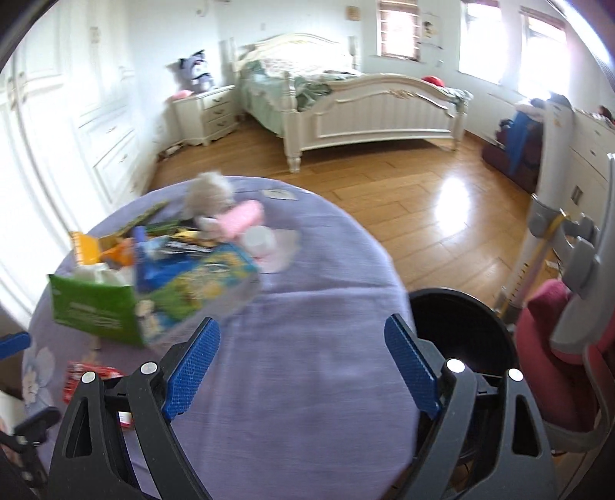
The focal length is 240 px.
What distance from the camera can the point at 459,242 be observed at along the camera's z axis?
101.0cm

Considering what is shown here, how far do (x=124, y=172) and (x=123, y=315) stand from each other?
1.50 meters

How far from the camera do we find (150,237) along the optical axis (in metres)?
0.27

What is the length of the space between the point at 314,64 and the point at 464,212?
2.77m

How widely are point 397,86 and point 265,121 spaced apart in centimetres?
112.6

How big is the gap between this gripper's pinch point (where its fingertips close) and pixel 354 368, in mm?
71

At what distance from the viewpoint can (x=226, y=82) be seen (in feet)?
7.83

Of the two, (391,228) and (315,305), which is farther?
(391,228)

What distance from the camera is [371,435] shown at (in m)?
0.12

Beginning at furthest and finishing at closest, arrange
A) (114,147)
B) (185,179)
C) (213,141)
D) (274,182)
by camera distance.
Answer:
(213,141)
(185,179)
(114,147)
(274,182)

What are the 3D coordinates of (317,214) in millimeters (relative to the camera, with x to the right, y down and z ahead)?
(19, -52, 293)

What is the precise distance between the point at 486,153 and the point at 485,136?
0.79m

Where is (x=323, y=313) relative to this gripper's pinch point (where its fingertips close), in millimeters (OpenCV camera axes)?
(18, 13, 71)

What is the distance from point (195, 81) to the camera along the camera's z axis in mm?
1878

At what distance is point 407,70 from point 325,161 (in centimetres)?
270.3

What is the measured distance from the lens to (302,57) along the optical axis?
2392 mm

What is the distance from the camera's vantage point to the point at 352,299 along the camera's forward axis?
0.21 meters

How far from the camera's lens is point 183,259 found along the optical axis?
0.22 meters

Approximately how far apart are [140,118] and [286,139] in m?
1.46

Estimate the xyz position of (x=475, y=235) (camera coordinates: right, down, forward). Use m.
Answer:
(0.957, -0.119, 1.043)

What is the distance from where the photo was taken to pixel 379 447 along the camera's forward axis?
0.12 m

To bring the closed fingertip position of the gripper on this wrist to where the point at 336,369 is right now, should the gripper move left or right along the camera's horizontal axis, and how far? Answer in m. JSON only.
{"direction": "right", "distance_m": 0.026}

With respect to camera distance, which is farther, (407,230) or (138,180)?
(138,180)

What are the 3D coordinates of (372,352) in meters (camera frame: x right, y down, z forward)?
(0.056, 0.076, 0.171)

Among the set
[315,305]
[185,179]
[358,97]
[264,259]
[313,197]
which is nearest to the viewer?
[315,305]

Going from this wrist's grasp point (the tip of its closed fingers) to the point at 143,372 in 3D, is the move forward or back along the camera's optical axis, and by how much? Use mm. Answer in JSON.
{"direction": "back", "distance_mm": 67}

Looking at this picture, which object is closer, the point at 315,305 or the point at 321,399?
the point at 321,399
